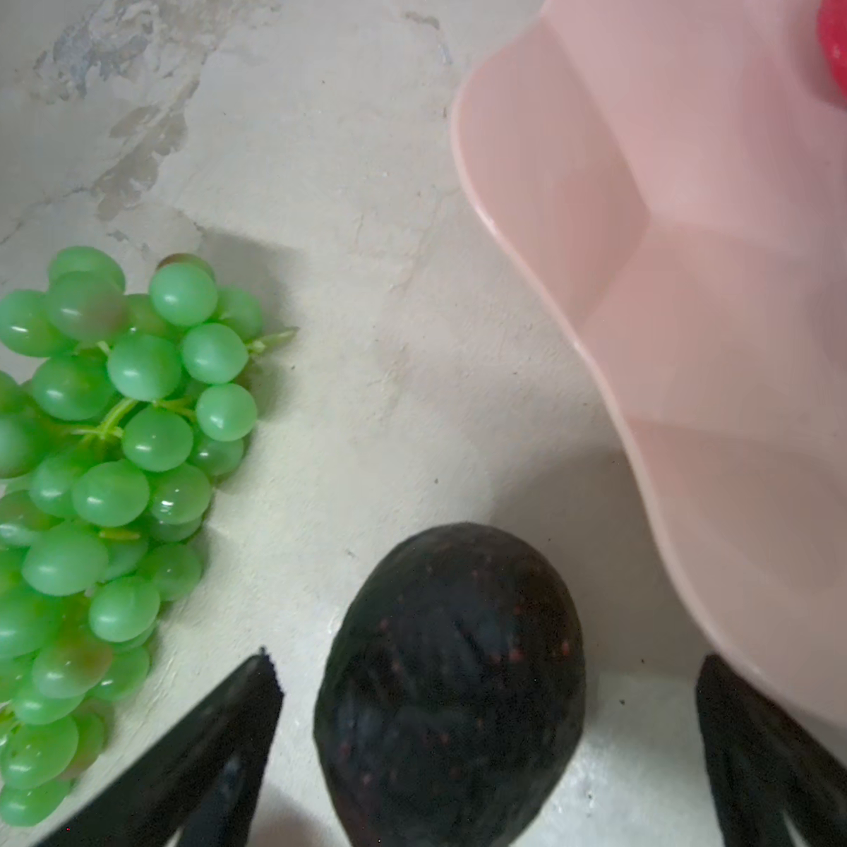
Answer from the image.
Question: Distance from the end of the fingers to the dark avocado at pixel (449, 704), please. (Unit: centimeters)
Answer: 1.1 centimeters

